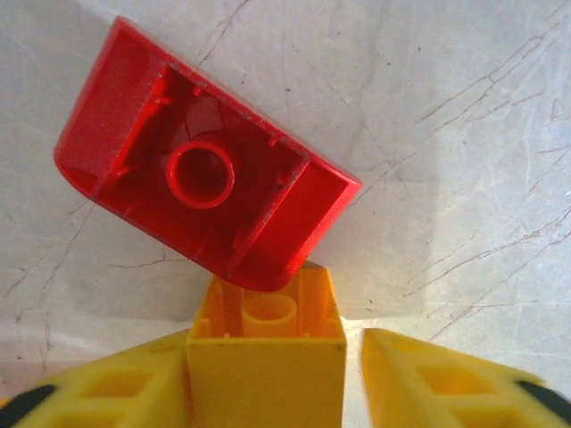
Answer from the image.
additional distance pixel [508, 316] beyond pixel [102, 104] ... 0.036 m.
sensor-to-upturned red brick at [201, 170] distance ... 0.076 m.
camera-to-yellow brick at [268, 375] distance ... 0.066 m.
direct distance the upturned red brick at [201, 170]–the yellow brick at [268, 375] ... 0.044 m.
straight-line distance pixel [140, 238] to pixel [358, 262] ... 0.060 m.
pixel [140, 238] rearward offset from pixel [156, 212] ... 0.023 m.
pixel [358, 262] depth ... 0.097 m.
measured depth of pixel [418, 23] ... 0.078 m.
